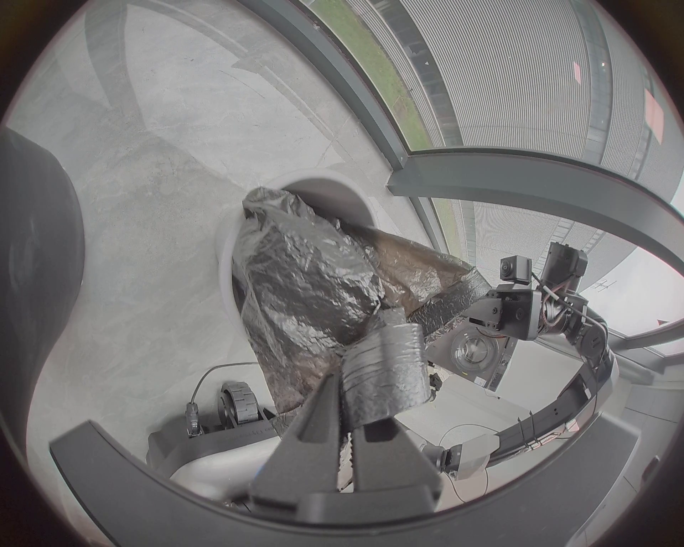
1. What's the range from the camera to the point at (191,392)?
324 millimeters
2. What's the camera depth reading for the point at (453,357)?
1624 millimeters
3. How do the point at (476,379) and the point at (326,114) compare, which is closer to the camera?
the point at (326,114)
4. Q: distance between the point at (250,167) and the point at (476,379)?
2180 millimeters
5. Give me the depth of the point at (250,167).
314 millimeters
